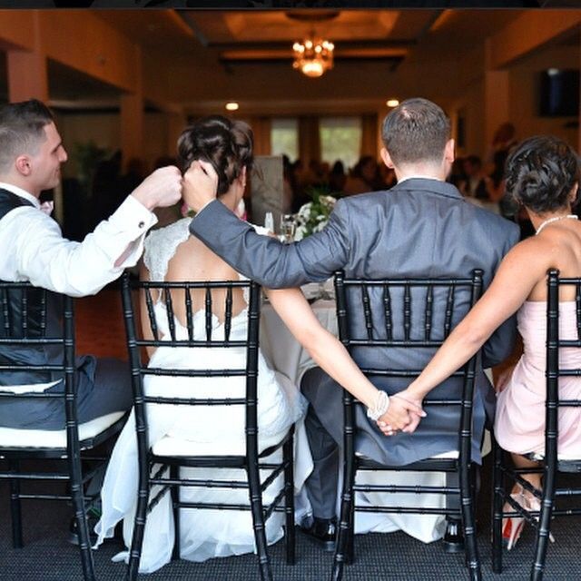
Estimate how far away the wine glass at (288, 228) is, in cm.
361.5
